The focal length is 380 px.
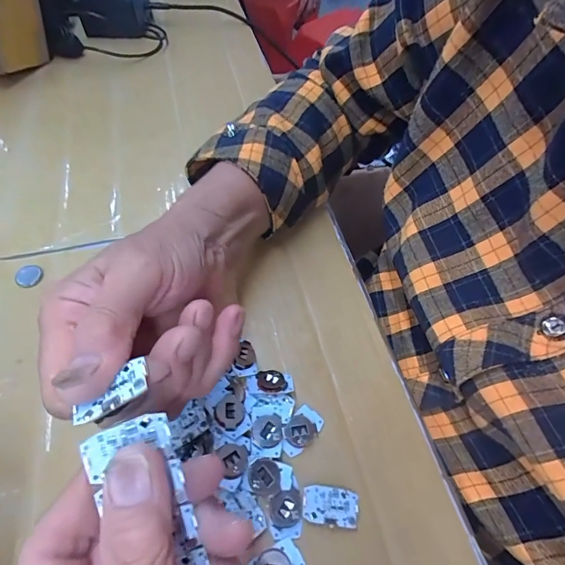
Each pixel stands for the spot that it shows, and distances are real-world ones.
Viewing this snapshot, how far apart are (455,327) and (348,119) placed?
189 mm

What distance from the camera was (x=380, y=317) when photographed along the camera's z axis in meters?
0.326

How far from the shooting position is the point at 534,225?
0.211 metres

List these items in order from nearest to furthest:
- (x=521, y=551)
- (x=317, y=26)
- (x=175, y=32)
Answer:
(x=521, y=551) < (x=175, y=32) < (x=317, y=26)

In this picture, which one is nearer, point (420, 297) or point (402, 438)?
point (420, 297)

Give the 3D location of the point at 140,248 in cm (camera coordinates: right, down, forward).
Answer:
(-6.5, -1.6, 17.2)

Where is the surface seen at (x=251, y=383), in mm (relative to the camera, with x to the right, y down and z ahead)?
(-21, 65, 251)

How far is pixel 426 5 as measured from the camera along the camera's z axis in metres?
0.241

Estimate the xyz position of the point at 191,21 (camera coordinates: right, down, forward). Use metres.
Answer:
(-0.125, -0.357, 0.513)

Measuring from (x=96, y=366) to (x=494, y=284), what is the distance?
225mm

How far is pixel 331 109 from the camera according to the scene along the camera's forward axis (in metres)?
0.307

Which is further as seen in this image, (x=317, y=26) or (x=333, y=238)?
(x=317, y=26)

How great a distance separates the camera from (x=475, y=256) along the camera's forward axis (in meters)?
0.249

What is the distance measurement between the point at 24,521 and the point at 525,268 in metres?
0.319

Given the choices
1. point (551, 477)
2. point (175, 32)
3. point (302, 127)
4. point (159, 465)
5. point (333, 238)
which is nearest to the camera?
point (159, 465)

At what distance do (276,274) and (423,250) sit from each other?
0.109 m

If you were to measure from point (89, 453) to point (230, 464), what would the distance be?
0.323ft

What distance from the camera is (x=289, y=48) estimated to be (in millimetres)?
1203

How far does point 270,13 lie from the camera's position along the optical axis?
1202 mm

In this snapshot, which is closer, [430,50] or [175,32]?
[430,50]

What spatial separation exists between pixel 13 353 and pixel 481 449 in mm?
319

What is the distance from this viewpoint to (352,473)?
290 mm

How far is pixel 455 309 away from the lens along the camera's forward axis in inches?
9.41
